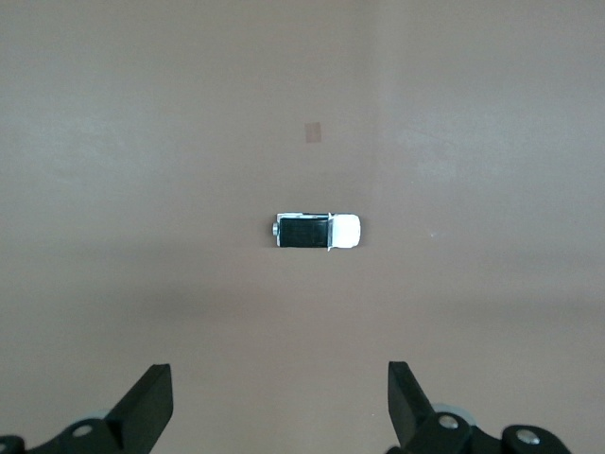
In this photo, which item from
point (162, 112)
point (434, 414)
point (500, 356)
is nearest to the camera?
point (434, 414)

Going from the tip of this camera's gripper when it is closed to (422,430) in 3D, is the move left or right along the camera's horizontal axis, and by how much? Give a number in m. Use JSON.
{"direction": "right", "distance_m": 0.043}

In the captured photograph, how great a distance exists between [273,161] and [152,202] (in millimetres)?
200

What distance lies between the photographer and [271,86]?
1.798ft

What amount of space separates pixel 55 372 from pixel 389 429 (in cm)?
57.1

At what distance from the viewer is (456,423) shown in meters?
0.102

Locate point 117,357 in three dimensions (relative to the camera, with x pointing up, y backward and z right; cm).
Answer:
(-20.9, -60.3, -31.1)

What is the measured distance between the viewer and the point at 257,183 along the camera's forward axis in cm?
56.8

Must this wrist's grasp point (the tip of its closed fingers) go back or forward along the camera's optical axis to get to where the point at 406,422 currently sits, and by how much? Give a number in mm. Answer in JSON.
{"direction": "back", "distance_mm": 43}

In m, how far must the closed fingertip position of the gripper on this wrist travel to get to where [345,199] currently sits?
0.428

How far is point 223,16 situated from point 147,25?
0.113 meters

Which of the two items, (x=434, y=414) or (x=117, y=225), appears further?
(x=117, y=225)

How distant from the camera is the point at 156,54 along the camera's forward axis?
1.777 feet

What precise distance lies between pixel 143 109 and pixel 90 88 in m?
0.085

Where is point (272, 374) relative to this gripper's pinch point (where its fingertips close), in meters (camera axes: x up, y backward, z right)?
(-0.175, -0.444, -0.044)

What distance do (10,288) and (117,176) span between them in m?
0.259

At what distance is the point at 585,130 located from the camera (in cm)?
55.6

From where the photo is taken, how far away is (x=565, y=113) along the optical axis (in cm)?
55.2

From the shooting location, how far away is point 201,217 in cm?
57.4

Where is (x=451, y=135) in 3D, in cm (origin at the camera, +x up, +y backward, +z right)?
(14.6, -55.7, 22.3)

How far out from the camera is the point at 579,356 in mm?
603

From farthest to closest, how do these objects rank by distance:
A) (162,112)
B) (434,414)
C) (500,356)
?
(500,356) > (162,112) > (434,414)

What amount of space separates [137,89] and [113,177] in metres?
0.139

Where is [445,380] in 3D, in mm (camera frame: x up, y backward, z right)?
(-250, -608, 234)

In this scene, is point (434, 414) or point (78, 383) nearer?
point (434, 414)

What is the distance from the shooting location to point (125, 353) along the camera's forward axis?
60.2cm

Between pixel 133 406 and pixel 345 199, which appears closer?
pixel 133 406
